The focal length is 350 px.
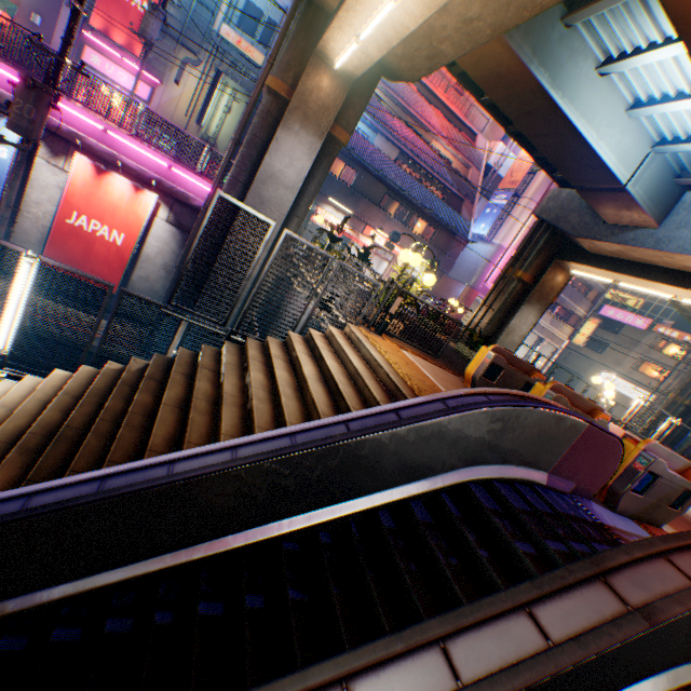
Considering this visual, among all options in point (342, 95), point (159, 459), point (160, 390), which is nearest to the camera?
point (159, 459)

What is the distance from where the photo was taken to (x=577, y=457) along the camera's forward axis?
4.55 m

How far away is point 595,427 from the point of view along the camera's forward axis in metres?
4.38

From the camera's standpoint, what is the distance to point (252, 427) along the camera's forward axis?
4.75 meters

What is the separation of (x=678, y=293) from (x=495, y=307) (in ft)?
23.1

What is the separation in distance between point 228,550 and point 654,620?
322 centimetres

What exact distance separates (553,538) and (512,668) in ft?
7.45

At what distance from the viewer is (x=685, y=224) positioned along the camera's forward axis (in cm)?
1181

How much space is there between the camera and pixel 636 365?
137ft

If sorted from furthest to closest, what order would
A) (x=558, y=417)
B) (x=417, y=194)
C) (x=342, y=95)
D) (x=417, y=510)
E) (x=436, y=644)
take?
(x=417, y=194), (x=342, y=95), (x=558, y=417), (x=417, y=510), (x=436, y=644)

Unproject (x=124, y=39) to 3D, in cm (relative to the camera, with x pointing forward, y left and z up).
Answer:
(2059, 1316, 1824)

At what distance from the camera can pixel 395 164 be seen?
2634 centimetres

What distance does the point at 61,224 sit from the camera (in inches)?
502

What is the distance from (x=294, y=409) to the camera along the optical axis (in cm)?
502

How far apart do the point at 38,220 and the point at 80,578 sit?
49.9 ft

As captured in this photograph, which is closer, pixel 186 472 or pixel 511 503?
pixel 186 472

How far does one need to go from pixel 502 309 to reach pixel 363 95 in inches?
468

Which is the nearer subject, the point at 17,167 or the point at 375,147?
the point at 17,167

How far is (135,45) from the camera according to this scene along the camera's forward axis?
820 inches

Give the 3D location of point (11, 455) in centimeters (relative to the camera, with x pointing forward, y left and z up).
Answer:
(433, 419, -137)

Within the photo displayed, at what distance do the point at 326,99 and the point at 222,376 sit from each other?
1073 centimetres

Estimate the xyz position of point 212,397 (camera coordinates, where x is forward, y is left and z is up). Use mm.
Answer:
(5438, 2099, -824)

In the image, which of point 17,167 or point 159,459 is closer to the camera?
point 159,459
